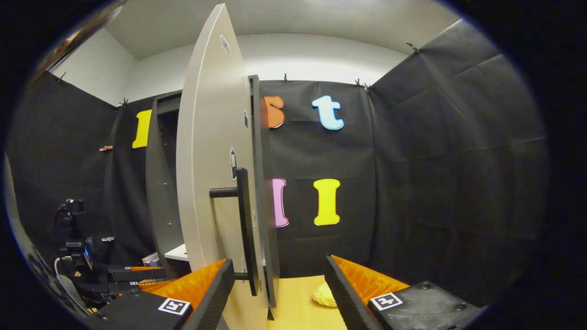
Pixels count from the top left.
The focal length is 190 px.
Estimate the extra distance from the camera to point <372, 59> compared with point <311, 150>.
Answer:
370 millimeters.
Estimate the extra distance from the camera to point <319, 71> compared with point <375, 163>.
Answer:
174 millimeters.
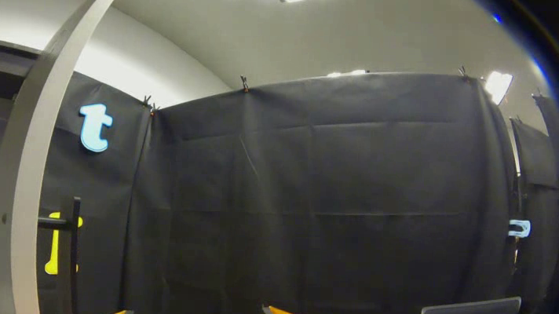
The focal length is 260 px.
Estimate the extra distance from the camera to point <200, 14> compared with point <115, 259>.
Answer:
800 millimeters.
